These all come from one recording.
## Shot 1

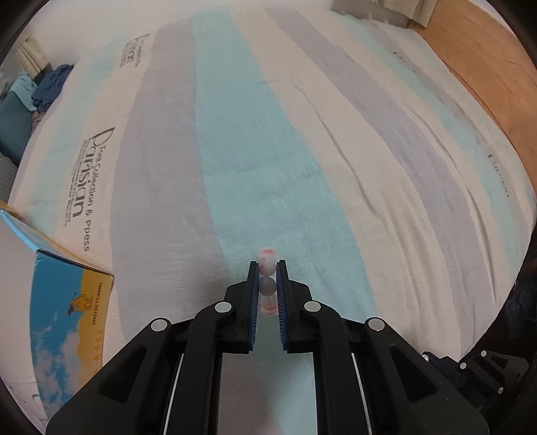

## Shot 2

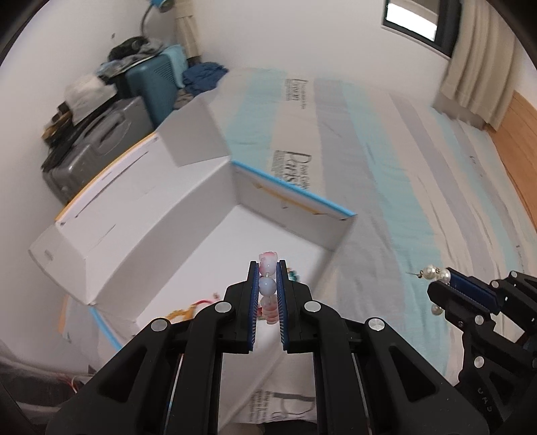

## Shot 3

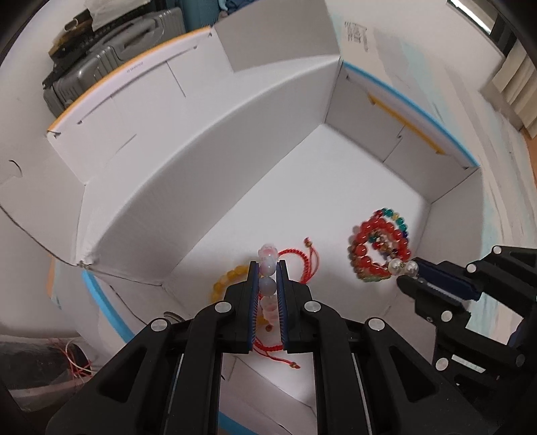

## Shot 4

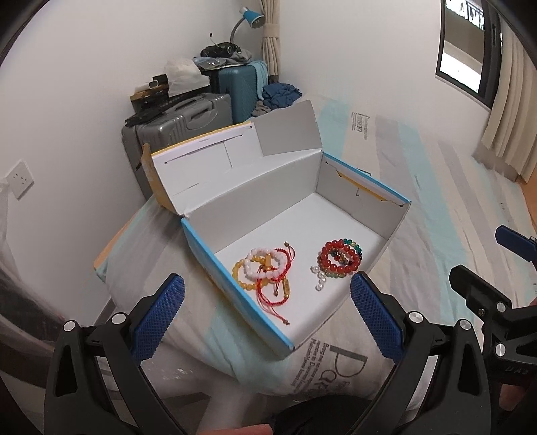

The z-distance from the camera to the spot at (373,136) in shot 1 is 294 millimeters.
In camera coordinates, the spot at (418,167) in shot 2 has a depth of 560 millimeters.
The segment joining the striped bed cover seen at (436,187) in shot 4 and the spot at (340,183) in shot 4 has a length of 532 millimeters.
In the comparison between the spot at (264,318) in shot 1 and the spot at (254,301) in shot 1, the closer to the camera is the spot at (254,301) in shot 1.
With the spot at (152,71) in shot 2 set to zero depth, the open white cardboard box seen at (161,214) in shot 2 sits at -298 millimeters.
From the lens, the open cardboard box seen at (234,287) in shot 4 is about 214 millimeters away.
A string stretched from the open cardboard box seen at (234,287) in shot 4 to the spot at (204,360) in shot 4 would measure 170 millimeters.
